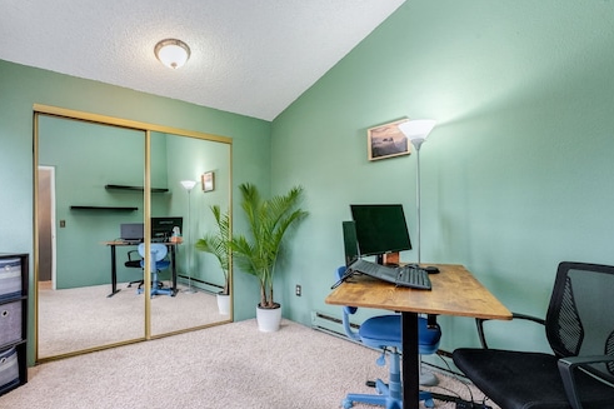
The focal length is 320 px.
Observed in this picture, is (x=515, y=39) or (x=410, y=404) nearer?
(x=410, y=404)

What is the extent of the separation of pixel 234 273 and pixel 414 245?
6.38ft

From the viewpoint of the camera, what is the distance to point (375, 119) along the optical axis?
2.91 m

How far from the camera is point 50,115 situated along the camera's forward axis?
2446mm

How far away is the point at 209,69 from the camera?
2.87m

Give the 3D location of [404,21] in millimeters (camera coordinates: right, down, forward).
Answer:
(744, -1428, 2756)

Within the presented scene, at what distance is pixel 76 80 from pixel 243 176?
68.5 inches

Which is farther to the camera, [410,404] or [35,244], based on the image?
[35,244]

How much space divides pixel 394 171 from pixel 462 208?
588 millimetres

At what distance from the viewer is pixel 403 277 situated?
61.7 inches

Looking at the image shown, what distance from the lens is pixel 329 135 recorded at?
10.7 ft

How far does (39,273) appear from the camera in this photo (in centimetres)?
231

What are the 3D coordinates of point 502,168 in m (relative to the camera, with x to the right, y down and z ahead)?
(1.24, -0.22, 2.27)

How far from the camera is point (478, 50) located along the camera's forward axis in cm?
239

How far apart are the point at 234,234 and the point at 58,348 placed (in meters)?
1.87

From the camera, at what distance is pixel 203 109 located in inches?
131

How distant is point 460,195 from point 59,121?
3.18 meters

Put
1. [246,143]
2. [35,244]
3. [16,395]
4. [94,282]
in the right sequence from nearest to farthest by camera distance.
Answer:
[16,395] → [35,244] → [94,282] → [246,143]

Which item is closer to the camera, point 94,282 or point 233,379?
point 233,379

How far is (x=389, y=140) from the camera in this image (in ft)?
9.13

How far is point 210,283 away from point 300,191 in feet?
4.70

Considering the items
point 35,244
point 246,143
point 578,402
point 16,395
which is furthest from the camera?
point 246,143

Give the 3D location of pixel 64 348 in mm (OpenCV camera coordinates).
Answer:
(-2037, 1206, 2427)
